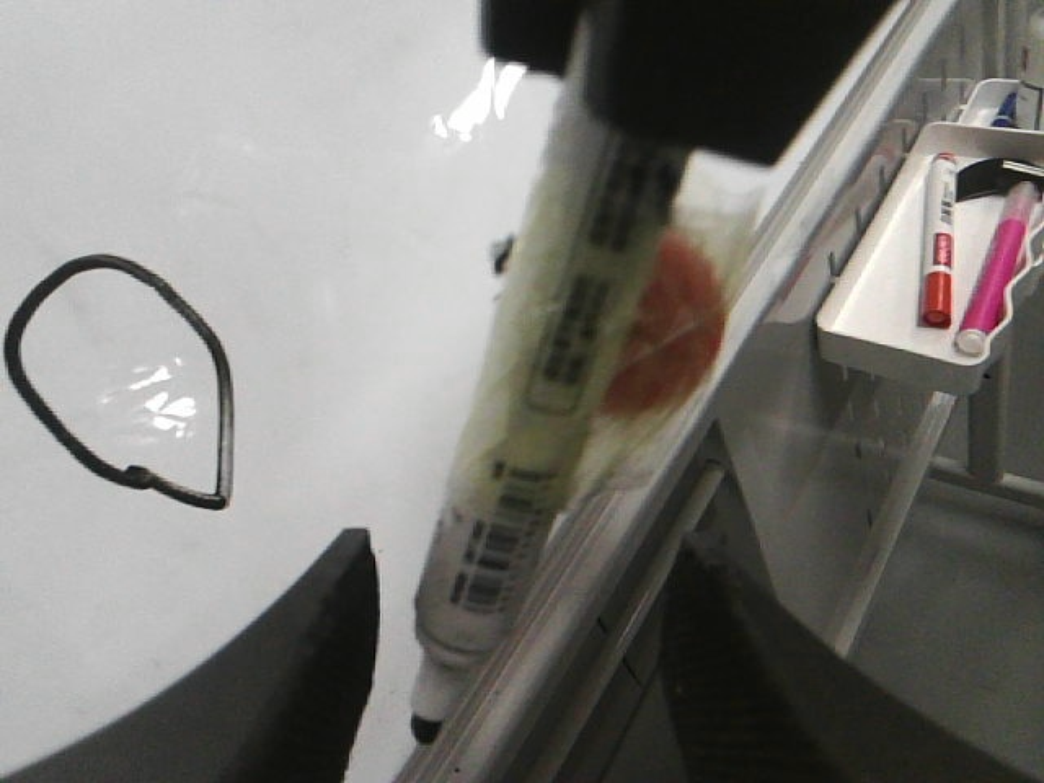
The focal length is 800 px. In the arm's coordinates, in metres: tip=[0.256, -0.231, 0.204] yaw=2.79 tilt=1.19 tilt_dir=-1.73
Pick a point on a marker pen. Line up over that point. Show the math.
Marker pen: pixel (599, 199)
Spot straight below the gripper: (520, 587)
Gap right in the image ≈ 0.030 m
Gap up in the image ≈ 0.010 m
Image right, in the arm's axes = (cos(yaw), sin(yaw)) = (cos(2.79), sin(2.79)) = (-0.939, 0.344)
Image up, in the arm's axes = (-sin(yaw), cos(yaw)) = (-0.344, -0.939)
Move = gap right * image right + gap up * image up = 0.030 * (-0.939, 0.344) + 0.010 * (-0.344, -0.939) = (-0.032, 0.001) m
Target = tip + move = (0.256, -0.231) + (-0.032, 0.001) = (0.224, -0.230) m
Length of the move = sqrt((-0.032)^2 + 0.001^2) = 0.032 m
Lined up already (within 0.02 m)? 0.032 >= 0.02, so no
